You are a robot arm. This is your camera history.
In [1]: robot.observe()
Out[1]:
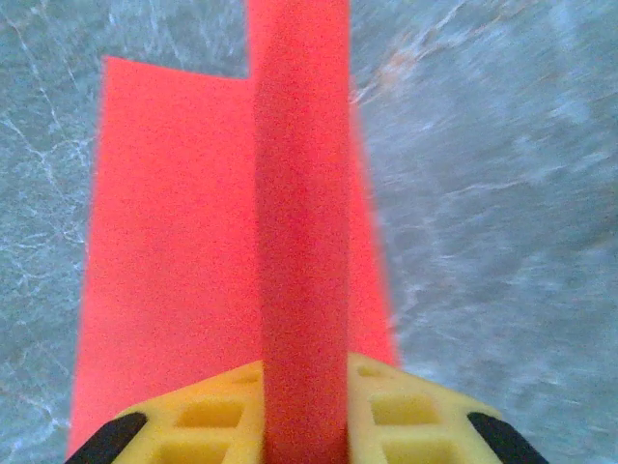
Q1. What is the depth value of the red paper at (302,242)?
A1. 48 mm

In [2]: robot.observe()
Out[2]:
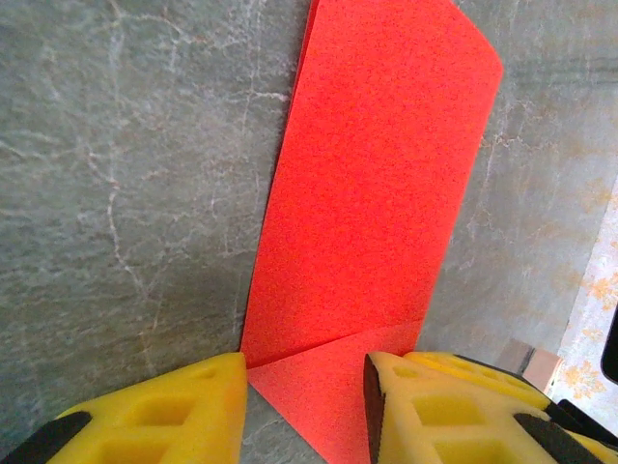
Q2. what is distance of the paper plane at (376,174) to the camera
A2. 111 mm

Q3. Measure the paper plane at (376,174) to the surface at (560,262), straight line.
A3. 361 mm

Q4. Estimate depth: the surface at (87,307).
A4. 65 mm

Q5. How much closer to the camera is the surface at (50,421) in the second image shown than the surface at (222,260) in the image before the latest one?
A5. 49 mm

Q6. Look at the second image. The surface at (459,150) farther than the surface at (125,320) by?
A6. 71 mm

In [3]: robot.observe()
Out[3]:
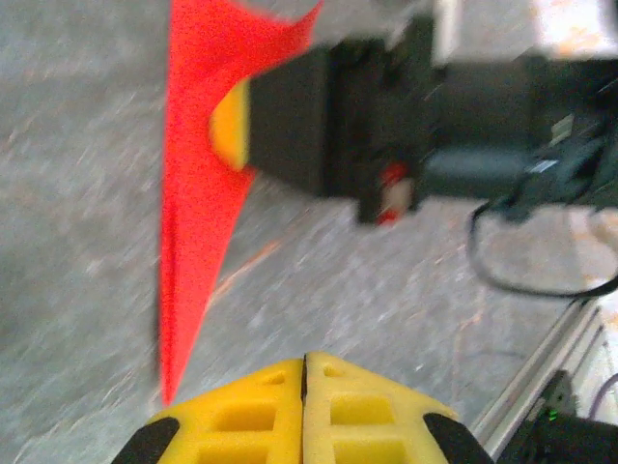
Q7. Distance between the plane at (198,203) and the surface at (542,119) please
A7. 139 mm

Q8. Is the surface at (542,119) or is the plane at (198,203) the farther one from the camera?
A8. the plane at (198,203)

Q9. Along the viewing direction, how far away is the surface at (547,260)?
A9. 473 mm

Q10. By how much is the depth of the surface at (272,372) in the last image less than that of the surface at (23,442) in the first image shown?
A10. 31 mm

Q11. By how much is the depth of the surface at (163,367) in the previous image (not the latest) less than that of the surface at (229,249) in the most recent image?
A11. 106 mm

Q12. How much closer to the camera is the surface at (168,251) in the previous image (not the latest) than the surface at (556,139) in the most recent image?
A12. 53 mm

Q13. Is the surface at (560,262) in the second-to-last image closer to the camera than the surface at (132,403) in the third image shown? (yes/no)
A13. no

